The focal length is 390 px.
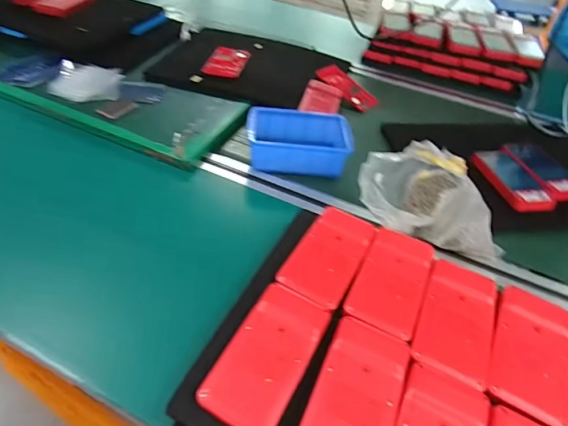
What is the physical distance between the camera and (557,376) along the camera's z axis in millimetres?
339

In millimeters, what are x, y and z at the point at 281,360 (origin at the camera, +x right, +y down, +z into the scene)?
(-2, 118, 322)

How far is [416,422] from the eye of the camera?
0.992ft

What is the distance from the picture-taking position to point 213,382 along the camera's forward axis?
0.306m

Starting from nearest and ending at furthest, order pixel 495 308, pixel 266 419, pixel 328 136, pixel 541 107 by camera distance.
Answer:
pixel 266 419
pixel 495 308
pixel 328 136
pixel 541 107

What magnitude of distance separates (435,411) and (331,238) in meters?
0.175

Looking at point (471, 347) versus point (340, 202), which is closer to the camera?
point (471, 347)

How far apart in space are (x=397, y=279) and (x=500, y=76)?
679 mm

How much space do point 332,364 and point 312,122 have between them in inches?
15.53

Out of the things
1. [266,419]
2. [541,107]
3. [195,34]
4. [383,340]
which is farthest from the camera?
[541,107]

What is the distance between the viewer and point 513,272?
1.618ft

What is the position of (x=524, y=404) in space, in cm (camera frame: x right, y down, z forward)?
(18.8, 14.9, 32.0)

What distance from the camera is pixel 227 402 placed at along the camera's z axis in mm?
299

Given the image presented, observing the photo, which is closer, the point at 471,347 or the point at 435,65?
the point at 471,347

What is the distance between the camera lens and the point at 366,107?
2.420 ft

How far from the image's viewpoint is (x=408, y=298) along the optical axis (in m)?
0.375

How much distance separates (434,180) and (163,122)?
40.2 centimetres

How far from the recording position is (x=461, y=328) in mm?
359

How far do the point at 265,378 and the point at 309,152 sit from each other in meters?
0.335

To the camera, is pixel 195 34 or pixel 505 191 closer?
pixel 505 191

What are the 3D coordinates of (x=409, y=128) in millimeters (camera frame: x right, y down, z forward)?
(214, -145, 673)

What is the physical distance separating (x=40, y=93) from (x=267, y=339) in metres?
0.561

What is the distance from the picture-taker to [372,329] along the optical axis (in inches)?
13.75
